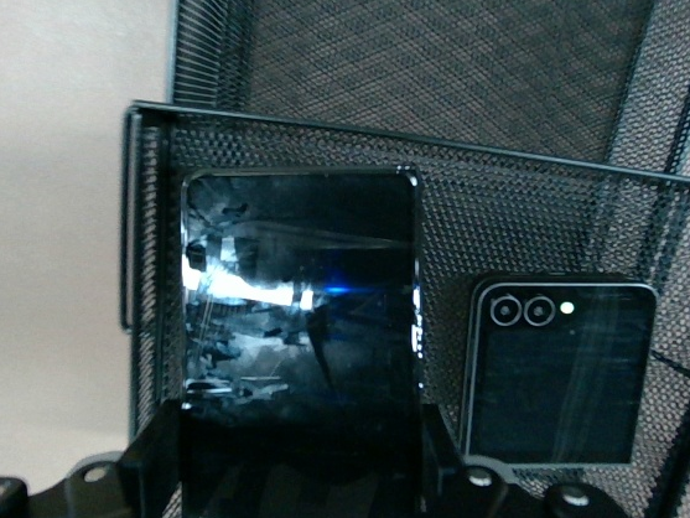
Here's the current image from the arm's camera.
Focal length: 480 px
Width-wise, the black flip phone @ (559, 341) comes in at 7.2 cm.
